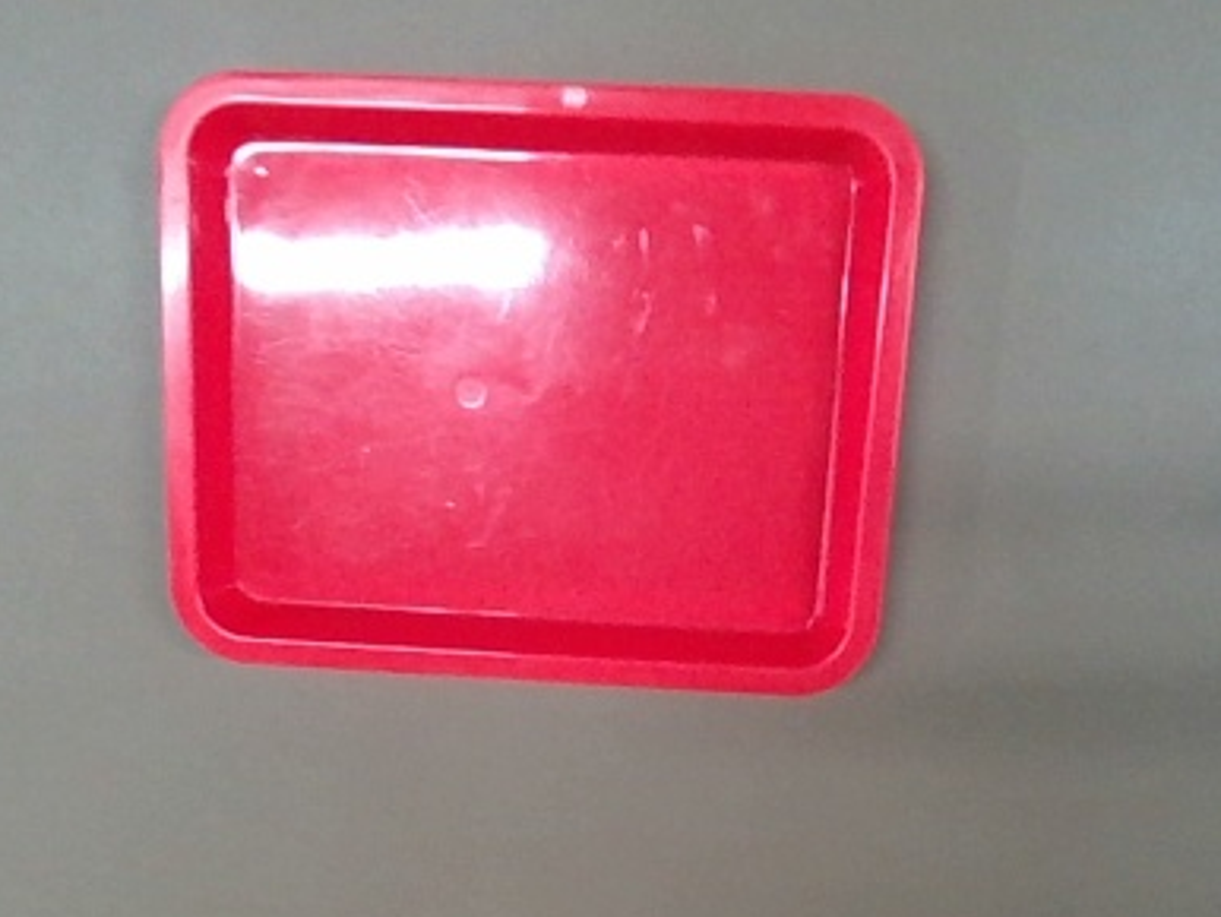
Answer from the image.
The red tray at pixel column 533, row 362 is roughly 33 centimeters across.
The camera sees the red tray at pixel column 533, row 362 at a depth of 58 centimeters.
